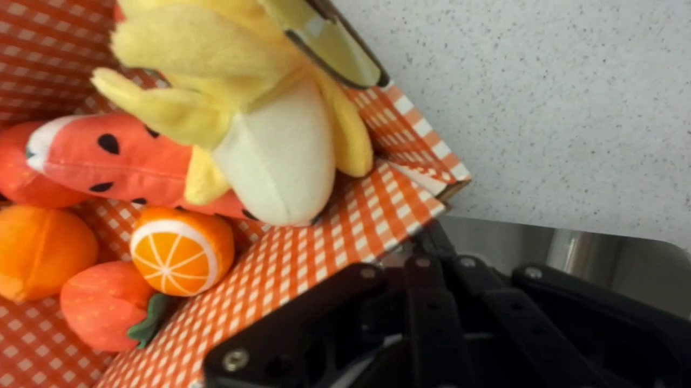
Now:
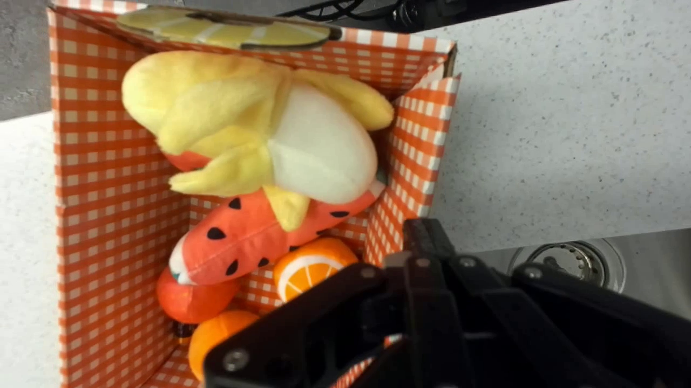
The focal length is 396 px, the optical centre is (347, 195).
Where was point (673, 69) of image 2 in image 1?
[468, 46]
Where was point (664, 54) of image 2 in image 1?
[462, 28]
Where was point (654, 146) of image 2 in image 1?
[436, 123]
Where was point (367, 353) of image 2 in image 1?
on the gripper
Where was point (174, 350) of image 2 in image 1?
out of view
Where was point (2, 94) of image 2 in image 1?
out of view
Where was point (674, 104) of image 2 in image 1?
[461, 84]
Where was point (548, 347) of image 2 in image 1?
on the gripper
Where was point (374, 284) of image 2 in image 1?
on the gripper
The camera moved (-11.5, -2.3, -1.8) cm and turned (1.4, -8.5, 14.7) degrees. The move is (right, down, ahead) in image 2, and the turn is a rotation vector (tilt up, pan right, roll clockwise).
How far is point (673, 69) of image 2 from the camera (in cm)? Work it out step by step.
In image 1: (468, 46)
Lens distortion: small
With the camera's turn undone = (468, 46) rotated by (-1.4, 8.5, -14.7) degrees = (490, 15)
Parallax in x = 490 - 673 = -183 px
Pixels from centre = 490 - 347 = 143 px
Depth = (focal length · move right - pixels from centre · move ahead) / parallax = (396 · (-11.5) - 143 · (-1.8)) / (-183) = (-4554 - (-257.4)) / (-183) = -4296.6 / (-183) = 23.5 cm
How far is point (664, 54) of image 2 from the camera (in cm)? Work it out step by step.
In image 1: (462, 28)
Lens distortion: small
With the camera's turn undone = (462, 28) rotated by (-1.4, 8.5, -14.7) degrees = (479, 0)
Parallax in x = 479 - 664 = -185 px
Pixels from centre = 479 - 347 = 132 px
Depth = (focal length · move right - pixels from centre · move ahead) / parallax = (396 · (-11.5) - 132 · (-1.8)) / (-185) = (-4554 - (-237.6)) / (-185) = -4316.4 / (-185) = 23.3 cm
